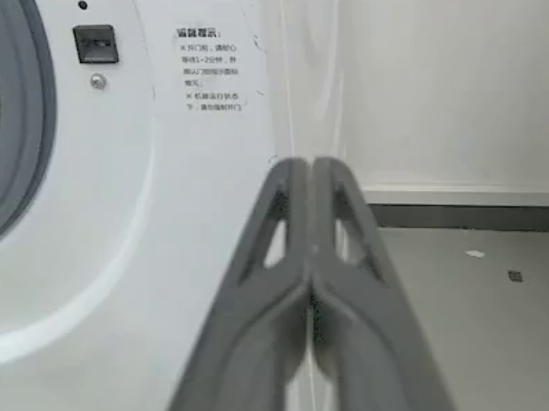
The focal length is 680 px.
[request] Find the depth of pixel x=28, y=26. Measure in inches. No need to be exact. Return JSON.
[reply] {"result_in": 15}
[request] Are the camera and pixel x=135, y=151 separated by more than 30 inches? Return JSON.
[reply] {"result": false}
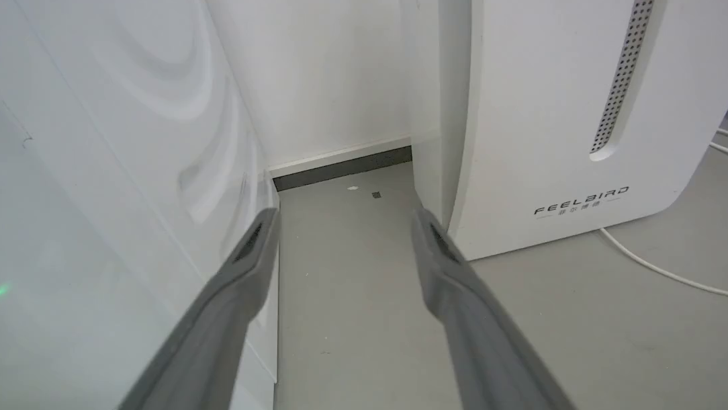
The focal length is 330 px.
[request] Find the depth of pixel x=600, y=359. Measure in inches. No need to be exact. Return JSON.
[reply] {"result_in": 17}
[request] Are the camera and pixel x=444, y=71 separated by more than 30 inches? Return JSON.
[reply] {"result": false}
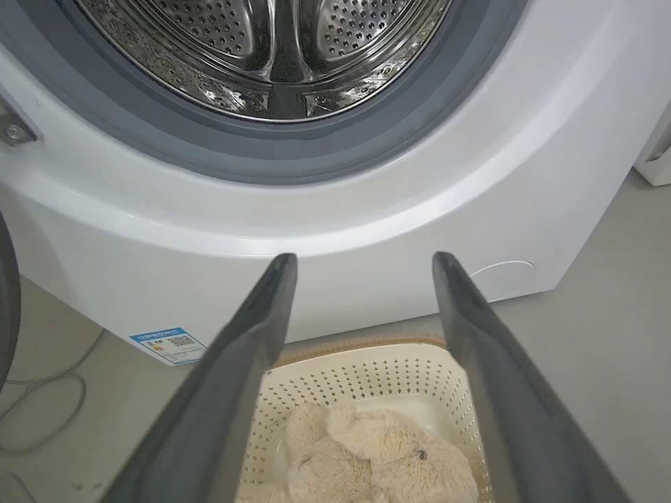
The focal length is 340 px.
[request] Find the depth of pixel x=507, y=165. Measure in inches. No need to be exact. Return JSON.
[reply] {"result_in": 12}
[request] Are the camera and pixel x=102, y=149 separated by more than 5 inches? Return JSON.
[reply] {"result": true}
